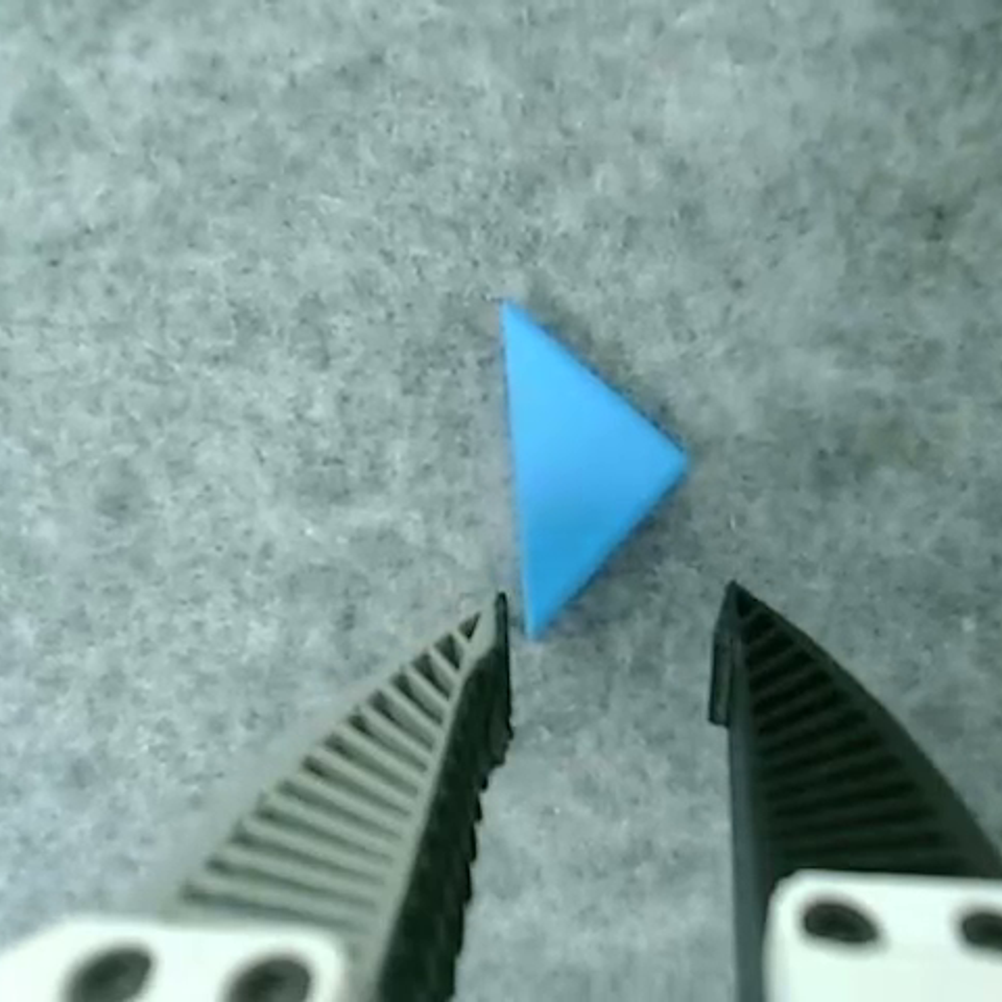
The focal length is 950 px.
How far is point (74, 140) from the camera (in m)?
0.132
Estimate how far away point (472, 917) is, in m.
0.138
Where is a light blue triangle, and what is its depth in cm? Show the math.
Position in the image: (575, 462)
Opposite edges: (512, 470), (685, 456)
Apparent span = sqrt((685 - 512)^2 + (470 - 456)^2) = 174 px
True span ≈ 2.3 cm
Distance from the camera = focal length * true span / apparent span = 950 * 2.3 / 174 = 12.6 cm
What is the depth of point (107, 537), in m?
0.135
